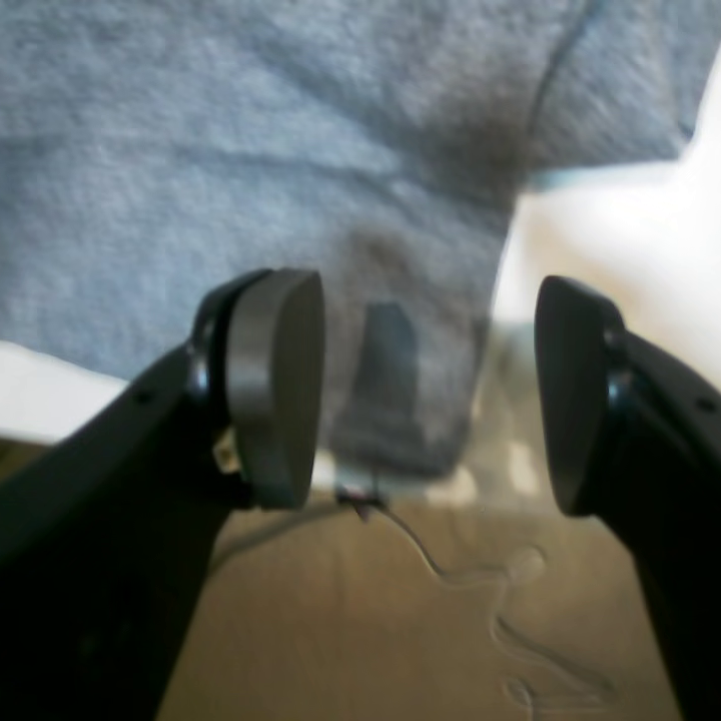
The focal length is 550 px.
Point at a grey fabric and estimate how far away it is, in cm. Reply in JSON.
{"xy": [174, 143], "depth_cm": 17.7}
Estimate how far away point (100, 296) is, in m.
0.18
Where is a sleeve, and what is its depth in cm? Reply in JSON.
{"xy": [624, 83], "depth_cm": 14.7}
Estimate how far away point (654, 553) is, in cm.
7.8
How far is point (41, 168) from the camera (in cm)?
18.2
